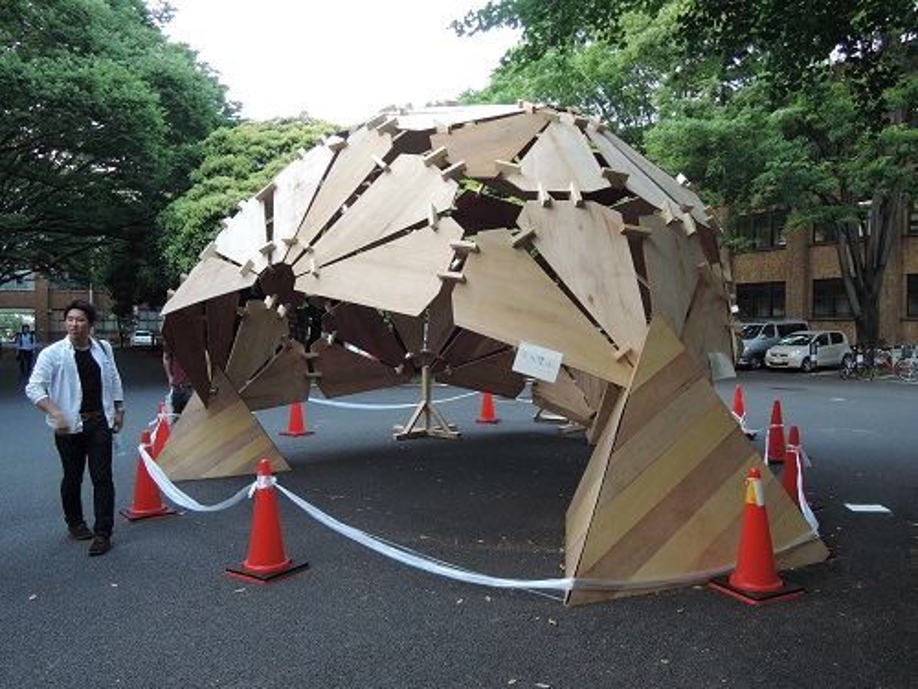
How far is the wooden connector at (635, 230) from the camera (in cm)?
565.0
